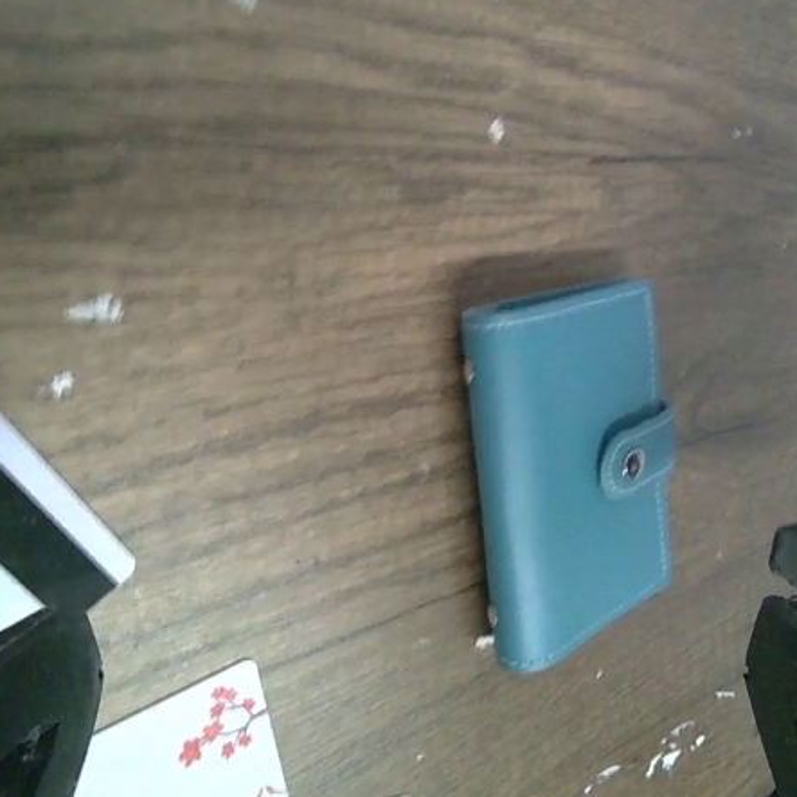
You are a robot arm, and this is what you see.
Operator: If I push the blue-teal card holder at (574,432) from its left side, will it move toward the centre or away from the centre of the photo?
Robot: away from the centre
Operator: If I flick the blue-teal card holder at (574,432) sideways toward whichever left-or-right border of the image is farthest, does it go left or right?
Robot: left
Operator: Suppose the photo fades out column by column, beginning on the left. Is the white-pink card at (193,752) gone before the middle of the picture?
Robot: yes
